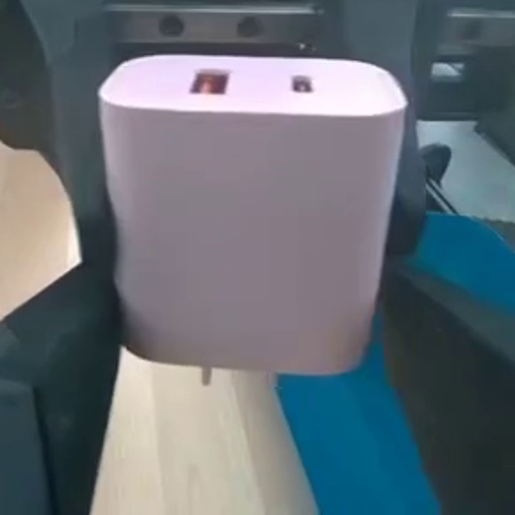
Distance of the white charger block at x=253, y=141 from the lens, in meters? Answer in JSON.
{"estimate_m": 0.076}

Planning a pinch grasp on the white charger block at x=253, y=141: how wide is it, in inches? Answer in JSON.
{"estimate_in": 1.5}

